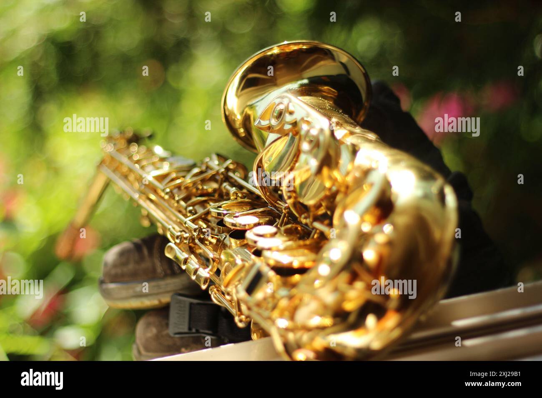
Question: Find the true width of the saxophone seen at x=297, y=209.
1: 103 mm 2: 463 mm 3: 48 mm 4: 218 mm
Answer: 4

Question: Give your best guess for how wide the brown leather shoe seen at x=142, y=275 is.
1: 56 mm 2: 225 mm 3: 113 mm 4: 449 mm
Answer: 3

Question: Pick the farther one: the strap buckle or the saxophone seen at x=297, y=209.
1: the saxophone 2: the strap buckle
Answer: 2

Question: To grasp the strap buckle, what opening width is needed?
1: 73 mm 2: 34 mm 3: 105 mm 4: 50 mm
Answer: 4

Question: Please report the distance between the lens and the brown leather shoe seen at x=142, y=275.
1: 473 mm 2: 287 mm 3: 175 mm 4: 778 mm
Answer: 4

